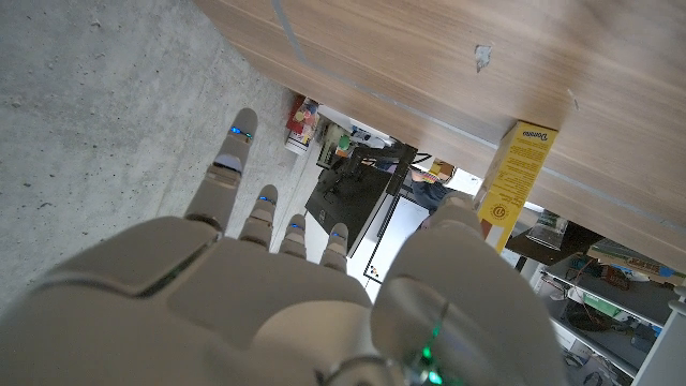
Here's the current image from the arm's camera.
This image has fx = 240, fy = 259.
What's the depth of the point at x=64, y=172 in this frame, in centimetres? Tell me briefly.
About 37.7 centimeters from the camera.
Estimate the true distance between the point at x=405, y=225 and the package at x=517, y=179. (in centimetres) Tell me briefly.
approx 190.1 centimeters
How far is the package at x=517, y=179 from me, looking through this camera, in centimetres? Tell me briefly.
30.9 centimeters from the camera.
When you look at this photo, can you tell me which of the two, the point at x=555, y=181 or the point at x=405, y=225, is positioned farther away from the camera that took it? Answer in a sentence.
It's the point at x=405, y=225.
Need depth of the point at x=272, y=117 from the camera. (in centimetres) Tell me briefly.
Looks like 96.5 centimeters.
